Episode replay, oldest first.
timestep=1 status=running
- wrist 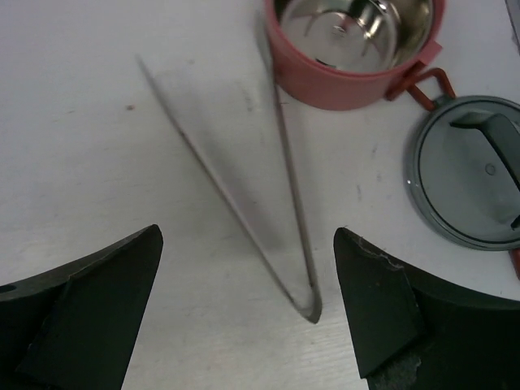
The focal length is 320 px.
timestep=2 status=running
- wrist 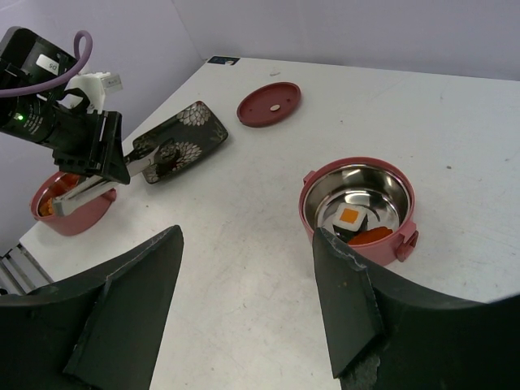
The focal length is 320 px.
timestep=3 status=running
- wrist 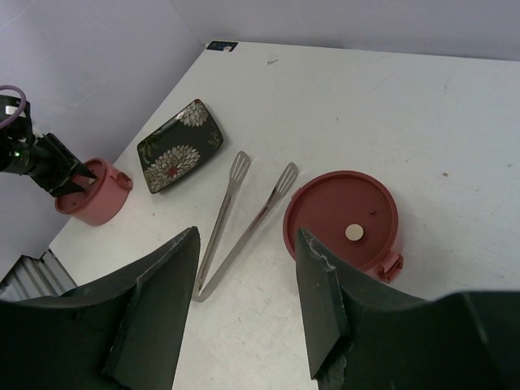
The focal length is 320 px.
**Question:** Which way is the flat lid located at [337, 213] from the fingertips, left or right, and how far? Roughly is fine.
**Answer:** Right: 105 millimeters

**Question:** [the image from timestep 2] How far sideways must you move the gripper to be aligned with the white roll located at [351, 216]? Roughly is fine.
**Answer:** Right: 130 millimeters

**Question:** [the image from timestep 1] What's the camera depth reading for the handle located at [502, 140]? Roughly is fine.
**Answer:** Around 255 millimeters

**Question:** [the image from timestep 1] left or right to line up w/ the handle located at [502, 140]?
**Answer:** Right

